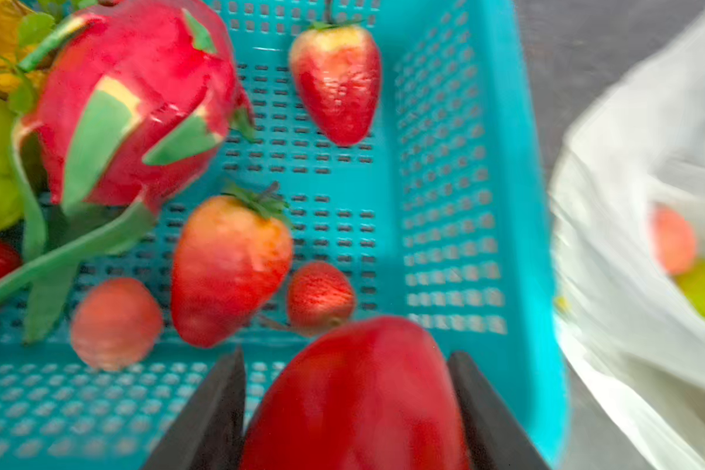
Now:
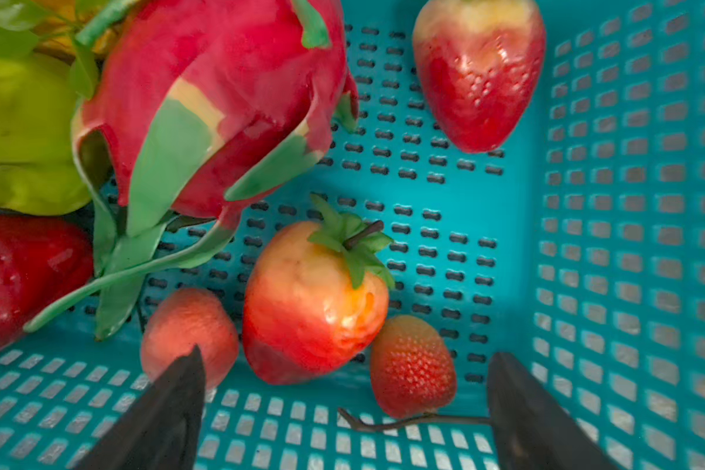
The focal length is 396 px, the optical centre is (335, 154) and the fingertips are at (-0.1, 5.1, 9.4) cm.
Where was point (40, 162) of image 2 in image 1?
out of view
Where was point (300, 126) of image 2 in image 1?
[199, 108]
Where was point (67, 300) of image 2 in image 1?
[1, 286]
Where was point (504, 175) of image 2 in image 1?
[373, 163]
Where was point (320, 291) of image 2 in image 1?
[239, 226]
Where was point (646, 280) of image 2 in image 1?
[456, 216]
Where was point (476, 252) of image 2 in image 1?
[359, 222]
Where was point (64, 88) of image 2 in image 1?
[2, 114]
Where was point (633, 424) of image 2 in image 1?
[462, 319]
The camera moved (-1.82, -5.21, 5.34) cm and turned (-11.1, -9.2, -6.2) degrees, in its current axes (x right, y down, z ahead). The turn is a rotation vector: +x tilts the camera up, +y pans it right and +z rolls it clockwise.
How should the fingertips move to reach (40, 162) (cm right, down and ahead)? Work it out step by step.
Match in image 1: out of view, so can't triangulate
Estimated depth ≈ 16.4 cm
Right of the camera = (x − centre x) × depth / focal length = (40 − 335) × 16.4 / 396 = -12.2 cm
Down from the camera = (y − centre y) × depth / focal length = (162 − 154) × 16.4 / 396 = 0.3 cm
Offset = (right, down, depth) − fingertips = (-12.2, 0.3, 16.4) − (-0.1, 5.1, 9.4) = (-12.1, -4.8, 7.0) cm
Would the fingertips close on that exact spot? no
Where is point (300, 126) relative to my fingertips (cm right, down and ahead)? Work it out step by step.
Match in image 1: (199, 108)
Lens distortion: small
With the camera's turn undone = (199, 108) rotated by (11.1, 9.2, 6.2) degrees = (272, 20)
Shift in y = 20 − 126 = -106 px
Pixels from centre = 20 − 154 = -134 px
Depth = (focal length × move down − pixels from centre × move ahead) / shift = (396 × (-5.21) − (-134) × 5.34) / (-106) = (-2063.16 − (-715.56)) / (-106) = -1347.6 / (-106) = 12.7 cm
Right of the camera = (x − centre x) × depth / focal length = (300 − 335) × 12.7 / 396 = -1.1 cm
Down from the camera = (y − centre y) × depth / focal length = (126 − 154) × 12.7 / 396 = -0.9 cm
Offset = (right, down, depth) − fingertips = (-1.1, -0.9, 12.7) − (-0.1, 5.1, 9.4) = (-1.0, -6.0, 3.3) cm
Would the fingertips close on that exact spot? no
